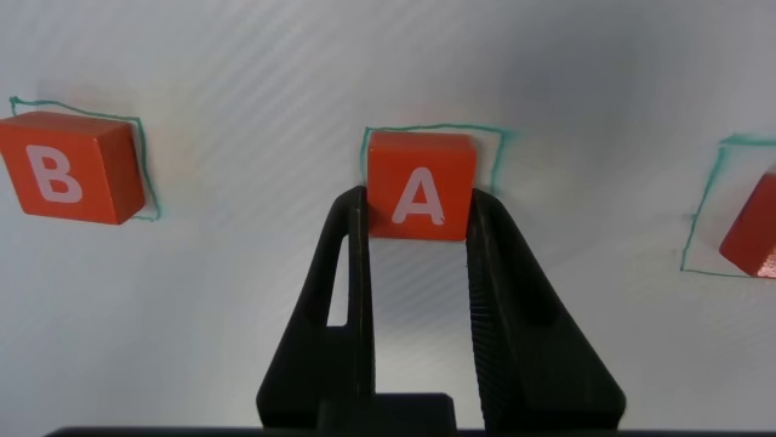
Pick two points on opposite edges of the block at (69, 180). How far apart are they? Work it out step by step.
Actual size ≈ 3.1 cm
Edge pixels: (65, 217), (77, 117)
Apparent size = sqrt((77 - 65)^2 + (217 - 117)^2) = 101 px
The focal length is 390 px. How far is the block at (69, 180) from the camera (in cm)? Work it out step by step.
Depth = focal length * actual size / apparent size = 390 * 3.1 / 101 = 12.0 cm
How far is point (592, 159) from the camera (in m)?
0.119
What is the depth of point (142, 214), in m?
0.136
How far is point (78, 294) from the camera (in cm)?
15.5
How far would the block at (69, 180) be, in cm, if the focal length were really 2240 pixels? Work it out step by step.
Depth = focal length * actual size / apparent size = 2240 * 3.1 / 101 = 68.8 cm
